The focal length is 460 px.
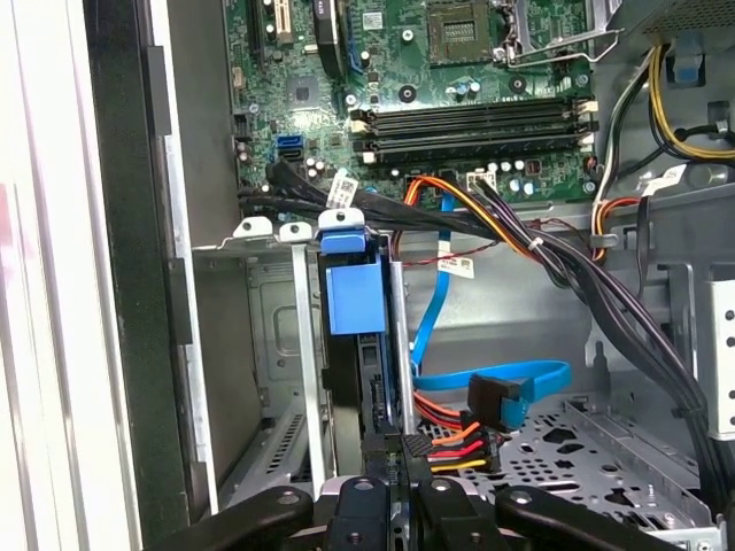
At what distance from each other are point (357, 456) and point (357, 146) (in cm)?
19.3

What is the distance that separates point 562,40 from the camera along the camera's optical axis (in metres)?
0.29

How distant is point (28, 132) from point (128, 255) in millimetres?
266

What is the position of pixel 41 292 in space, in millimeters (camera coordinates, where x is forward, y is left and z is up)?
(342, 245, -9)

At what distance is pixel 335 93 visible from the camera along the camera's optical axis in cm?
31.1

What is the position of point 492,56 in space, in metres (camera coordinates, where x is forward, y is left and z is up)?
(0.306, -0.086, 0.152)

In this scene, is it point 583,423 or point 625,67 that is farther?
point 625,67

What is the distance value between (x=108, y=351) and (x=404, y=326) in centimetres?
26.4

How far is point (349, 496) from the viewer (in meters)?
0.11

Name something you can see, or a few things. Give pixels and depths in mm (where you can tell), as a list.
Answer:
- blue cable [528, 371]
- wires [459, 437]
- disk [353, 302]: 175 mm
- board [459, 56]: 307 mm

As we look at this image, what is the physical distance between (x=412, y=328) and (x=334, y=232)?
174 millimetres

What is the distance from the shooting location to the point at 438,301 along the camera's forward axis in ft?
0.86

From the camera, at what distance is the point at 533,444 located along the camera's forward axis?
27.7 centimetres

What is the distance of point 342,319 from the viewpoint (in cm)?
17.6

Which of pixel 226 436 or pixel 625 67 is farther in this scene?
pixel 625 67

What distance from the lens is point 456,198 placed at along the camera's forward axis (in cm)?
27.2

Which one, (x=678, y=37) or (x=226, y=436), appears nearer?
(x=226, y=436)

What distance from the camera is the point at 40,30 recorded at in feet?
1.10
